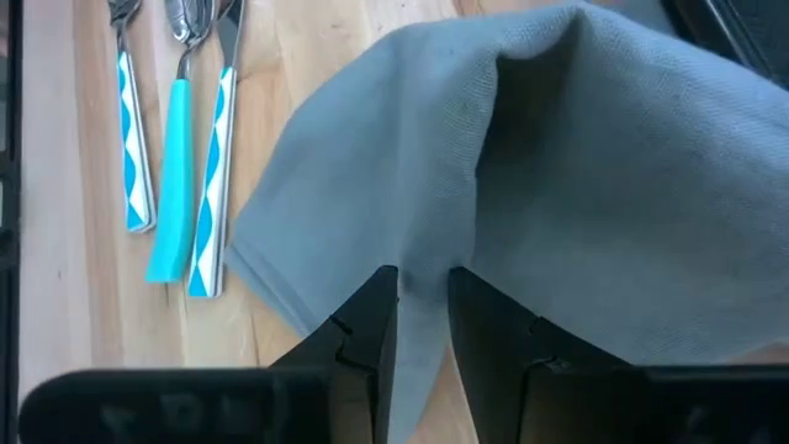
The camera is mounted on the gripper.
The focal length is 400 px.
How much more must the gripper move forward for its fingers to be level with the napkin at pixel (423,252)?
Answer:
0.9 cm
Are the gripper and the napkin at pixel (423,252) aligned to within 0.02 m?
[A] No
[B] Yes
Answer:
[B]
